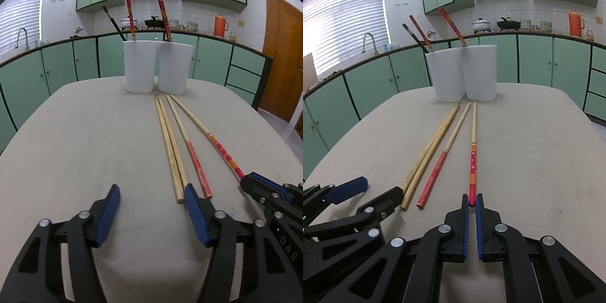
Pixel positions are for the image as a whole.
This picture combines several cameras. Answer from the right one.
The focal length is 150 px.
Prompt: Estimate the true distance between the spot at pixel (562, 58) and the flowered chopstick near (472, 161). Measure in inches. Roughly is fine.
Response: 57 inches or so.

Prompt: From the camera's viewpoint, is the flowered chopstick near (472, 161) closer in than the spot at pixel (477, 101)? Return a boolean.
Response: True

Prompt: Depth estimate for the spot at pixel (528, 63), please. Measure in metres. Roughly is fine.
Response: The camera is 1.20 metres from the spot at pixel (528, 63).

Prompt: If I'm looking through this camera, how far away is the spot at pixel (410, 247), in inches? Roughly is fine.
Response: 3 inches.

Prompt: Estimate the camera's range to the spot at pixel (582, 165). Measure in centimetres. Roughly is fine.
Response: 13 centimetres from the camera.

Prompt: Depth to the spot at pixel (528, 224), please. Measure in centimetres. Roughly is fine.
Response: Estimated at 10 centimetres.

